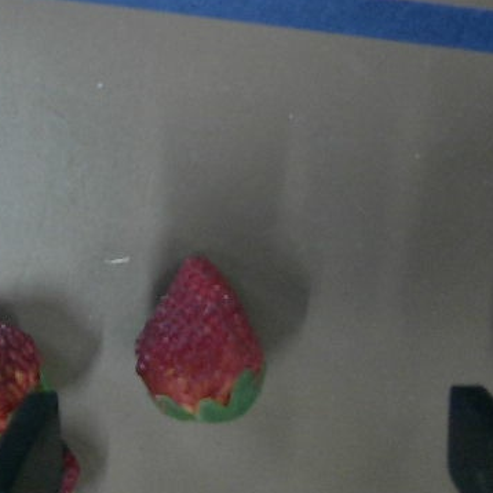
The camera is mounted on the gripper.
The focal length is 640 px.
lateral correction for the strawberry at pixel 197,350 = 0.013m to the left
